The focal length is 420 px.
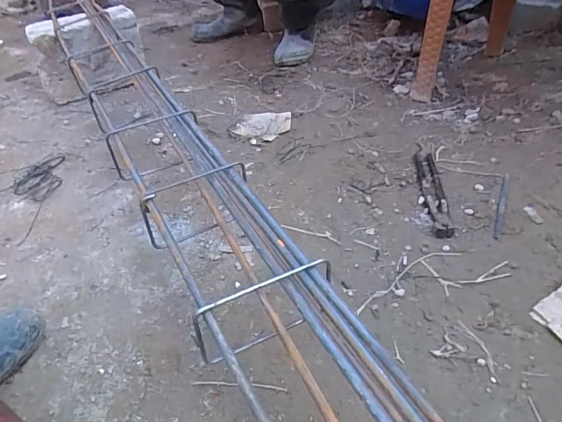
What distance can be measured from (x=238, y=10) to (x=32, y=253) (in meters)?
1.187

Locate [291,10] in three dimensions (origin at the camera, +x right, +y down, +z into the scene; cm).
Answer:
(3.0, -60.1, 127.9)

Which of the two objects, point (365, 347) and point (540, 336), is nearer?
point (365, 347)

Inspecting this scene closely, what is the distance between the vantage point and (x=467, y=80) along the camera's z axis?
122.0cm

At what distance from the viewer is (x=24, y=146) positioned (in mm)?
1035

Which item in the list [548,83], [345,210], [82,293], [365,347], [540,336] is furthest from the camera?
[548,83]

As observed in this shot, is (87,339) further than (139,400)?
Yes

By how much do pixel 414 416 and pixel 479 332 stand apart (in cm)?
33.8

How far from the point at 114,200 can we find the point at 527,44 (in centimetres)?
131.4

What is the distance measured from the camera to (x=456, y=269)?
708 mm

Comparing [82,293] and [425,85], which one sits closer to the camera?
[82,293]

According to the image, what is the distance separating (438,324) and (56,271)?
0.619 m

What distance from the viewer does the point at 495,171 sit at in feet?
2.969

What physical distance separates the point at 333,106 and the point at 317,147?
0.212 m

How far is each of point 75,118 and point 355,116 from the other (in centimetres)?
76.6

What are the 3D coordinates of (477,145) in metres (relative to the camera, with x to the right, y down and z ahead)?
(0.431, -0.146, 0.978)

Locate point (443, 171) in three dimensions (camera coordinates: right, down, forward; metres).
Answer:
(0.337, -0.083, 0.916)

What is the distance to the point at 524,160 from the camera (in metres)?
0.917

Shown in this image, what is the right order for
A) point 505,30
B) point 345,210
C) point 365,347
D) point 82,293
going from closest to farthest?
point 365,347 → point 82,293 → point 345,210 → point 505,30

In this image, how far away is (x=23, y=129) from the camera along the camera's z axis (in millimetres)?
1103

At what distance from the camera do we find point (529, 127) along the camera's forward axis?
1009 mm

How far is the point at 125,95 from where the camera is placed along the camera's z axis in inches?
48.25

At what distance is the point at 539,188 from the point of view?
2.766ft
